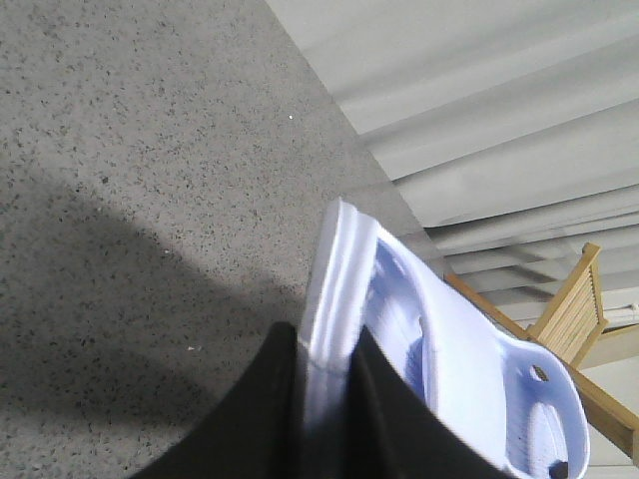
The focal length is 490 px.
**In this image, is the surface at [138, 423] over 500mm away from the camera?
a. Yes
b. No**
b

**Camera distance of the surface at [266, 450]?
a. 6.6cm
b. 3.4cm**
a

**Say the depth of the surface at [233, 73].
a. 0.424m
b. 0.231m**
a

